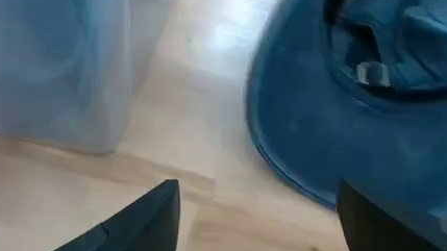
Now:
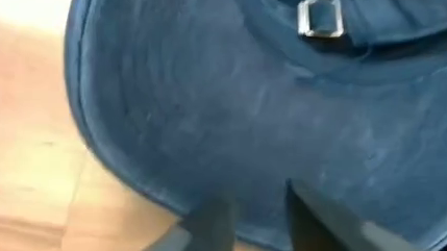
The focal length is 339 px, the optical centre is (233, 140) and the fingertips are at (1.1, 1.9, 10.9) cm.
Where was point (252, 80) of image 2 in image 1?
[332, 105]
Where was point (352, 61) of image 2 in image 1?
[396, 100]
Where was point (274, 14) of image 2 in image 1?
[343, 70]
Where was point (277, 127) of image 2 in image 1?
[347, 136]
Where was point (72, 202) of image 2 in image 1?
[219, 166]
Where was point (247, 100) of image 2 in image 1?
[329, 117]
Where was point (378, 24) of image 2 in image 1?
[412, 79]
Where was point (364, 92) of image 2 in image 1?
[404, 117]
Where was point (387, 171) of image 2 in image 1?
[420, 165]
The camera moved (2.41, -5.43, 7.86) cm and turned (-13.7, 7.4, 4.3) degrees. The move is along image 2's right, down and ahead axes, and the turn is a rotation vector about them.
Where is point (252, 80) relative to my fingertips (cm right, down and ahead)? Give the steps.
In image 1: (332, 105)
Lens distortion: small
With the camera's turn undone = (332, 105) rotated by (13.7, -7.4, -4.3) degrees = (284, 16)
Disparity in y = 16 − 80 = -64 px
Pixels from centre = 16 − 140 = -124 px
Depth = (focal length × move down − pixels from centre × move ahead) ÷ disparity = (339 × (-5.43) − (-124) × 7.86) ÷ (-64) = (-1840.77 − (-974.64)) ÷ (-64) = -866.13 ÷ (-64) = 13.5 cm
Right of the camera = (x − centre x) × depth ÷ focal length = (252 − 233) × 13.5 ÷ 339 = 0.8 cm
Down from the camera = (y − centre y) × depth ÷ focal length = (80 − 140) × 13.5 ÷ 339 = -2.4 cm
From the fingertips = (right, down, depth) − fingertips = (0.8, -2.4, 13.5) − (1.1, 1.9, 10.9) = (-0.3, -4.3, 2.6) cm
Between the fingers? no
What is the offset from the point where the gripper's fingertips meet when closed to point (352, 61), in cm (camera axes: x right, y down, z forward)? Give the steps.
In image 1: (396, 100)
Lens distortion: small
With the camera's turn undone = (396, 100) rotated by (13.7, -7.4, -4.3) degrees = (347, 7)
Disparity in y = 7 − 61 = -54 px
Pixels from centre = 7 − 140 = -133 px
Depth = (focal length × move down − pixels from centre × move ahead) ÷ disparity = (339 × (-5.43) − (-133) × 7.86) ÷ (-54) = (-1840.77 − (-1045.38)) ÷ (-54) = -795.39 ÷ (-54) = 14.7 cm
Right of the camera = (x − centre x) × depth ÷ focal length = (352 − 233) × 14.7 ÷ 339 = 5.2 cm
Down from the camera = (y − centre y) × depth ÷ focal length = (61 − 140) × 14.7 ÷ 339 = -3.4 cm
From the fingertips = (right, down, depth) − fingertips = (5.2, -3.4, 14.7) − (1.1, 1.9, 10.9) = (4.1, -5.3, 3.8) cm
Between the fingers? no
